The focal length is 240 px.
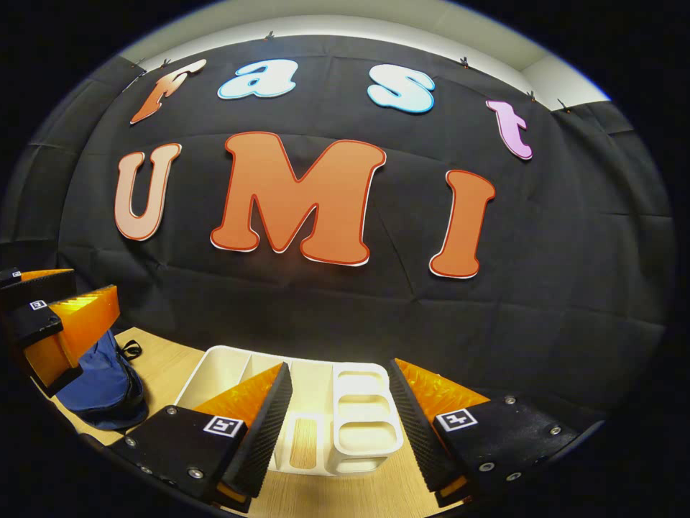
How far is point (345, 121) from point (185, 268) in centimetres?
58.7

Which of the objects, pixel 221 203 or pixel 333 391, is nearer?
pixel 333 391

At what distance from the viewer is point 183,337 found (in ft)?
1.792

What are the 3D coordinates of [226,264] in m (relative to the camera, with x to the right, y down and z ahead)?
(-0.282, 0.013, 0.498)

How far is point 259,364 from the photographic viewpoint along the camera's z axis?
0.391m

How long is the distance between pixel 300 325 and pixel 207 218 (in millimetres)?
378

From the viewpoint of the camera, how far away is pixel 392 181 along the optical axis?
19.27 inches

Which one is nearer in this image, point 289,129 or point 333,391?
point 333,391

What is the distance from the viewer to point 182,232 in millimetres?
474

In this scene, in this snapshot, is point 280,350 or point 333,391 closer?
point 333,391

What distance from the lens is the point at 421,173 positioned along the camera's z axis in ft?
1.614

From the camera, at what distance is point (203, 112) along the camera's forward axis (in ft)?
1.357

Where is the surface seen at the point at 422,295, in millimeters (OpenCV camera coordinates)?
(192, 99, 533)

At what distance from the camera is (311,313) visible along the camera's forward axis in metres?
0.529

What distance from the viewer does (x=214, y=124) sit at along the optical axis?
1.410 feet

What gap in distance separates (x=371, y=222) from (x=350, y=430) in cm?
45.9

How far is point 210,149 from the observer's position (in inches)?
17.36

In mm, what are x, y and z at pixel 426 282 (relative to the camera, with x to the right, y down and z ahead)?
(198, 63, 528)

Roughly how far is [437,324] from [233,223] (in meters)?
0.579

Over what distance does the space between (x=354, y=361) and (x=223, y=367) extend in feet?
1.116

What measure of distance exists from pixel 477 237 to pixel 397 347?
0.385 metres
